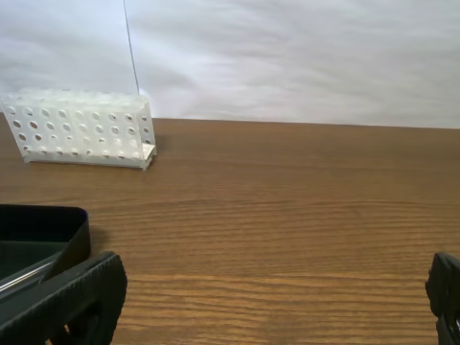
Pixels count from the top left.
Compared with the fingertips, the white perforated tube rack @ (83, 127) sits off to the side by 11.2 inches to the left.
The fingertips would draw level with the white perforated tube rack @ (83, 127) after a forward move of 12.0 inches.
